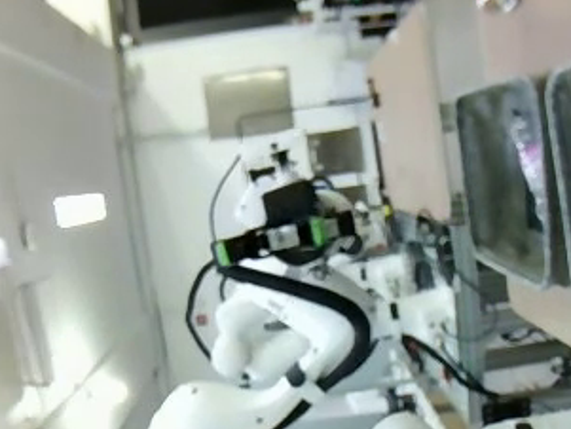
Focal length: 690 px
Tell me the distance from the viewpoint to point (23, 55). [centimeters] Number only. 400.8
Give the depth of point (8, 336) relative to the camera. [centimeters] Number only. 327.3
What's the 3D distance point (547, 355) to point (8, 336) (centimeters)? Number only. 252.0
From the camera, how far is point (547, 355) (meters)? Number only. 2.259
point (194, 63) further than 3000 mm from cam yep
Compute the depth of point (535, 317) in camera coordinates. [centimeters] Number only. 91.5
